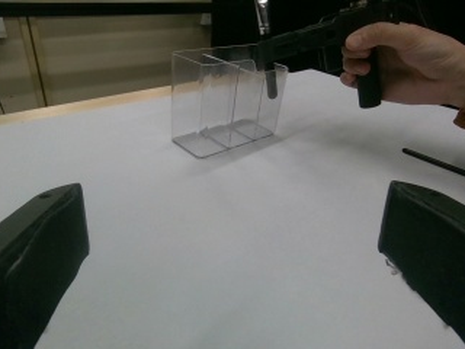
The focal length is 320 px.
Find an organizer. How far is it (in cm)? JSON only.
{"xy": [225, 105], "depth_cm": 32.7}
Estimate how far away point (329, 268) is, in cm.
22.4
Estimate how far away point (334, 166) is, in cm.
34.7
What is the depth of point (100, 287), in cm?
20.1
